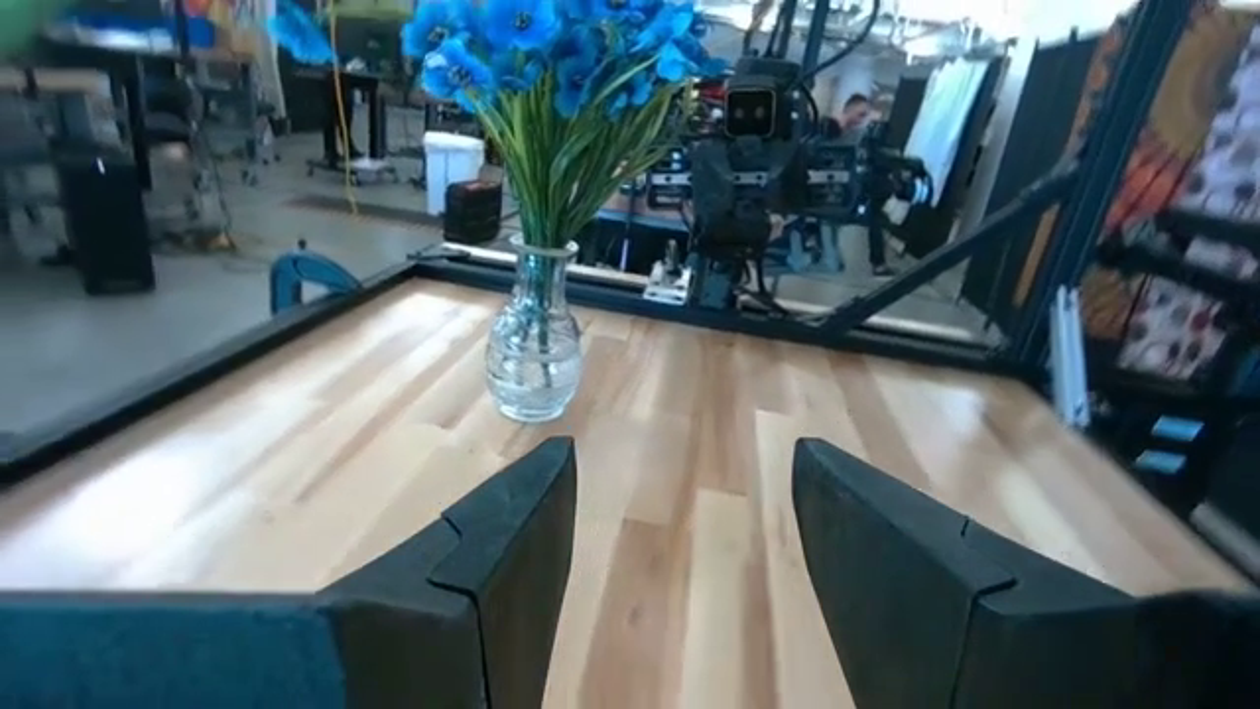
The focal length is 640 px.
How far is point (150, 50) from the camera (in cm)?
352.9
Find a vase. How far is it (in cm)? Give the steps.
Location: (536, 337)
Edge pixels: (491, 329), (577, 329)
Apparent size = 577 - 491 = 86 px
True size ~ 6.2 cm
Distance from the camera = focal length * true size / apparent size = 640 * 6.2 / 86 = 46.1 cm
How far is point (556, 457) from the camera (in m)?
0.094
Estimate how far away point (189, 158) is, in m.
4.221
